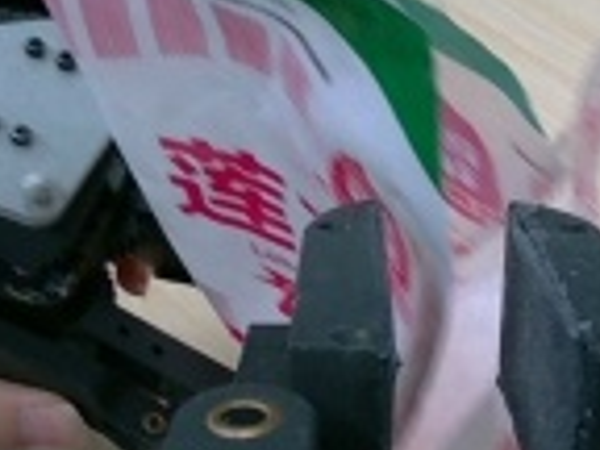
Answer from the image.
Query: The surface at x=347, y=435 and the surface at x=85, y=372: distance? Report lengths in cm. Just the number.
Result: 16.3
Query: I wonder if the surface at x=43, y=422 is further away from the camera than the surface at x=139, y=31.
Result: Yes.
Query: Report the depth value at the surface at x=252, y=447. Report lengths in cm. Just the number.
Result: 6.7
